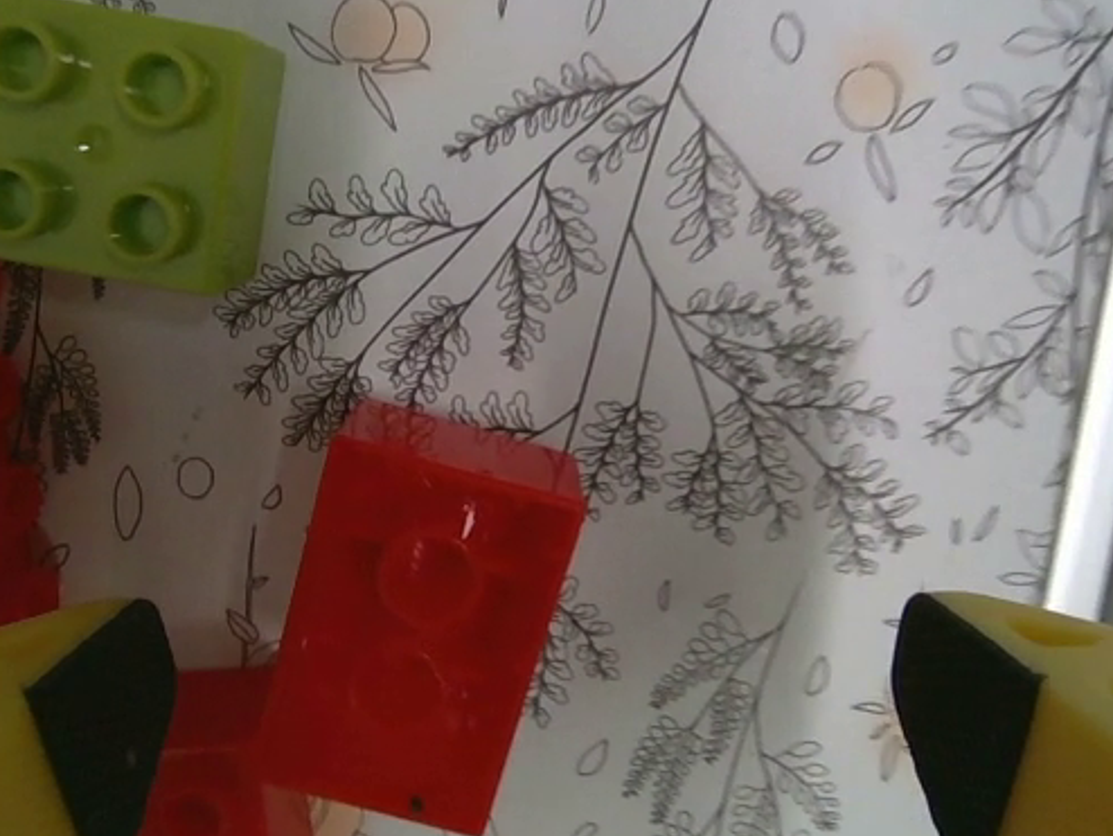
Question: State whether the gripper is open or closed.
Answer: The gripper is open.

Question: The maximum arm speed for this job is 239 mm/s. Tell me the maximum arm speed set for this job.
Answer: 239 mm/s

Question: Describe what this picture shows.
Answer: A gripper with yellow and black fingers is over a white surface printed with leafy branches, where red and green toy bricks are lying.

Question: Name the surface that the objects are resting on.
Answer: A white surface with a botanical print

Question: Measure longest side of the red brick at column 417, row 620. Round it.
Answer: Around 2 in.

